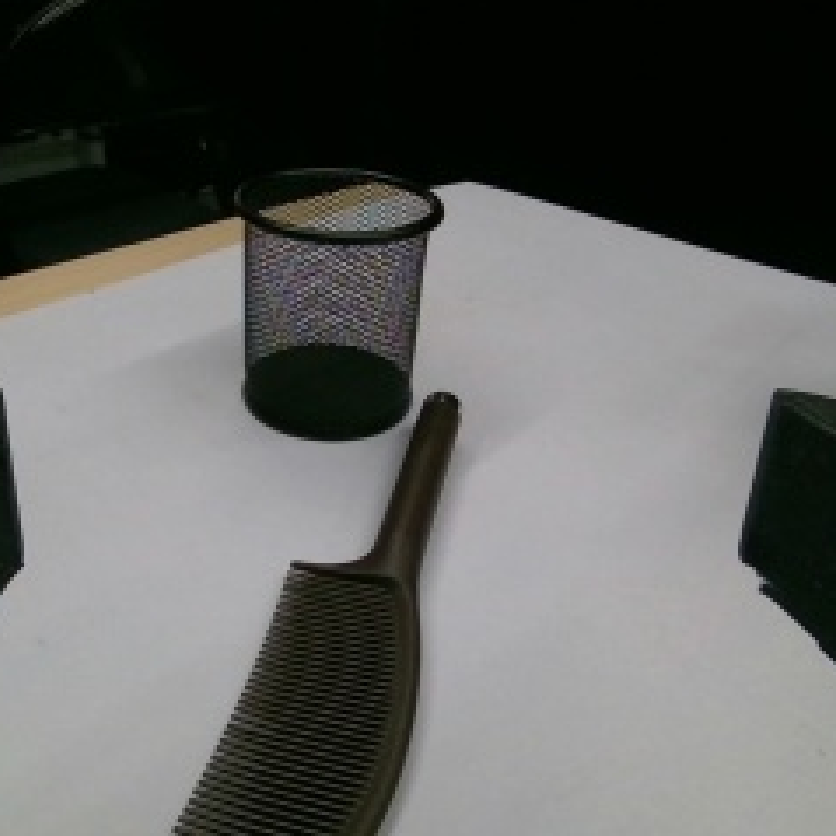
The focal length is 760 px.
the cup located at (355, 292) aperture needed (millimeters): 74
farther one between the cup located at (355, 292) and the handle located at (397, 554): cup
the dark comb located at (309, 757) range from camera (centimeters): 20.9
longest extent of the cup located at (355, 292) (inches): 5.1
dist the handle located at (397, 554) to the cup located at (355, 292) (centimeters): 10.9
